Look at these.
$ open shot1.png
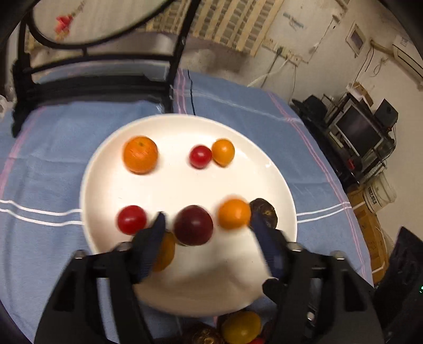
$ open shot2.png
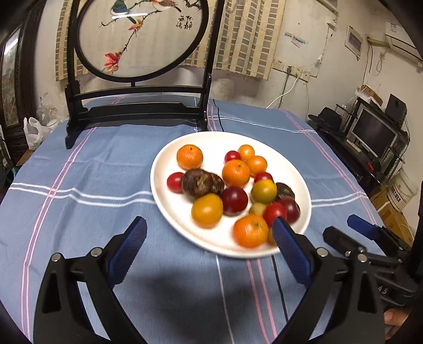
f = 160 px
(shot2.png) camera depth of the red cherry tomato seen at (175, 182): 22.3 cm.
